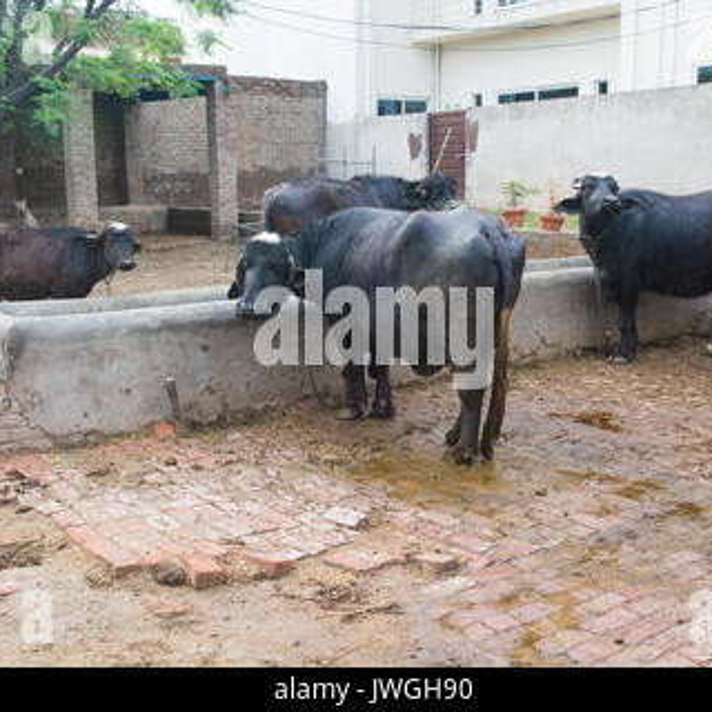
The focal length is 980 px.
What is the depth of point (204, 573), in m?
4.32
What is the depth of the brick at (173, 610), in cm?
403.9
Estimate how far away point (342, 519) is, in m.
5.19
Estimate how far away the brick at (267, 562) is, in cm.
449.6
